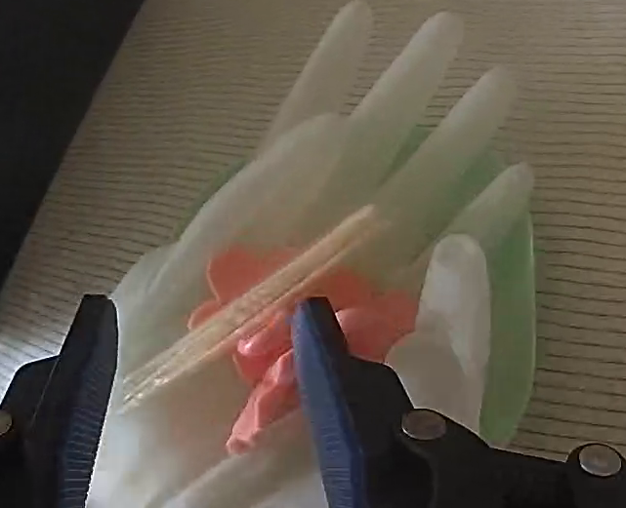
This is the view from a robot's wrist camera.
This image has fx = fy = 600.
- the spot at pixel (568, 441) camera range: 16.5 centimeters.
- less depth (the spot at pixel (85, 227) vs the spot at pixel (292, 449)): The spot at pixel (292, 449).
- the spot at pixel (83, 55) range from camera: 30.1 centimeters.
- the spot at pixel (189, 109) farther than the spot at pixel (191, 412) by: 11.0 centimeters.
- depth of the spot at pixel (506, 37): 23.7 centimeters.
